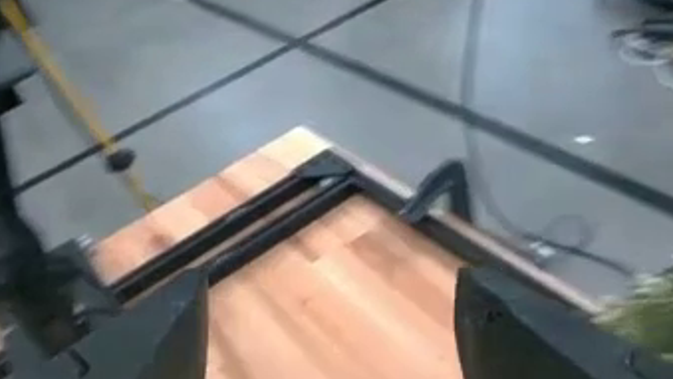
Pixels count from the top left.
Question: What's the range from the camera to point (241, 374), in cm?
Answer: 60

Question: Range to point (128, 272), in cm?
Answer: 72

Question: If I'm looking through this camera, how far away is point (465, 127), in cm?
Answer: 235

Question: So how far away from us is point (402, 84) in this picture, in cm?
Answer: 268

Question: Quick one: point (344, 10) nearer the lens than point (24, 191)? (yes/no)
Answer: no

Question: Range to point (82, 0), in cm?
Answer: 446

